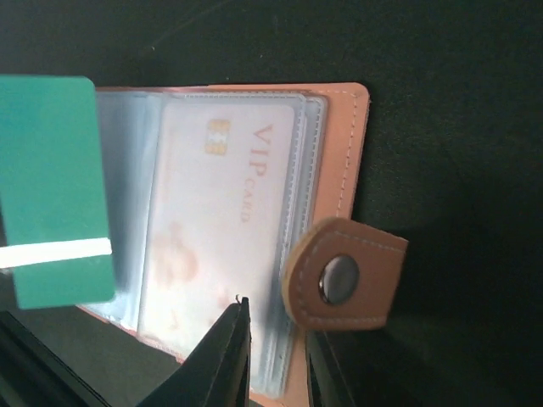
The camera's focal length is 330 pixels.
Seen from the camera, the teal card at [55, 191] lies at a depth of 4.7 inches.
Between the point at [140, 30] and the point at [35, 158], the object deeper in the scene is the point at [140, 30].
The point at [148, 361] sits 5.5 inches from the camera.
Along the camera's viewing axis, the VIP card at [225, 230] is 4.3 inches out.
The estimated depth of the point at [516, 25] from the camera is 3.0 inches.
